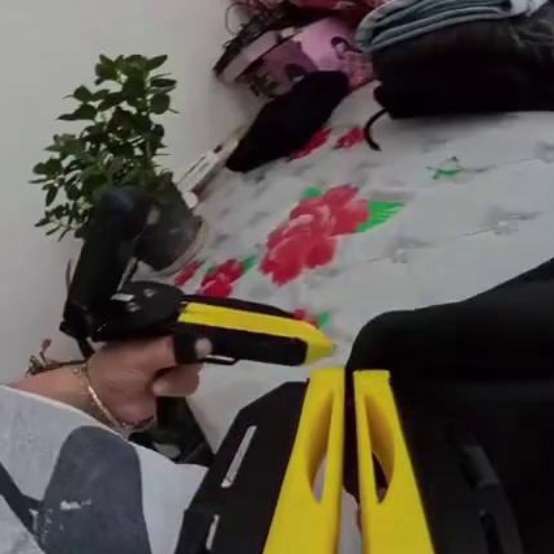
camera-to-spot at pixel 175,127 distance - 144.9 centimeters
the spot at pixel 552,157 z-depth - 44.7 centimeters
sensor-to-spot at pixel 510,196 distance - 44.8 centimeters
